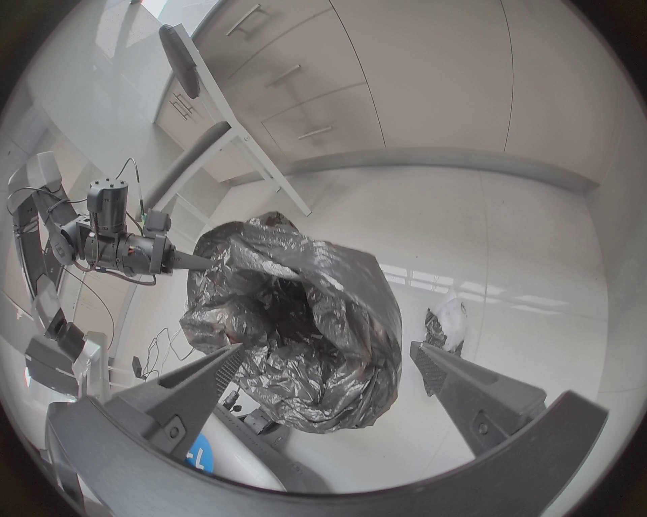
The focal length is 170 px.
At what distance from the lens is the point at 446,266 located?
0.381 metres

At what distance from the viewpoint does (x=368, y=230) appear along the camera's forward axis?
0.527m

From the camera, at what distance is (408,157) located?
0.553 metres

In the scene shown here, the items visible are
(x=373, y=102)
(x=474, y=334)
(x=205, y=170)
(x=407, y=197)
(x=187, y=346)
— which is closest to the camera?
(x=474, y=334)

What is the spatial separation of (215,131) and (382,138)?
49.6 centimetres

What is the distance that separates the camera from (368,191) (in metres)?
0.605

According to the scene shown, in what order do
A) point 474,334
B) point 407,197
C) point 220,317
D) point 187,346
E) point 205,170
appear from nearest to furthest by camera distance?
point 220,317, point 474,334, point 407,197, point 187,346, point 205,170

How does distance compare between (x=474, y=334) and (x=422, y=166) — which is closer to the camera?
(x=474, y=334)

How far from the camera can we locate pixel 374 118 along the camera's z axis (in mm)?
432

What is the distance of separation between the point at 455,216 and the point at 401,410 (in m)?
0.513

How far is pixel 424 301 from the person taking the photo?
0.370m

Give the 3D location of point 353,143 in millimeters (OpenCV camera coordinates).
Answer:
(104, -405, 546)

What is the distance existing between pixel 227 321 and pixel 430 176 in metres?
0.694

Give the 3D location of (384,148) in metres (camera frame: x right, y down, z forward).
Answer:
(0.207, -0.372, 0.519)

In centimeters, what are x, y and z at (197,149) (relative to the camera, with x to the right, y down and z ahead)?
(-32.3, -27.9, 34.2)

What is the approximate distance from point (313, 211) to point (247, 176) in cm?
72.1

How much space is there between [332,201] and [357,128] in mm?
278

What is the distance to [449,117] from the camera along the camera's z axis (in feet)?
1.064

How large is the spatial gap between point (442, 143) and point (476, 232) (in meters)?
0.280

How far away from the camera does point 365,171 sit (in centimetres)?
66.5

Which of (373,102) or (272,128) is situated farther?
(272,128)

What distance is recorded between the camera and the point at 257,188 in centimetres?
101.9

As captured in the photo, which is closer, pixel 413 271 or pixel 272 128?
pixel 413 271
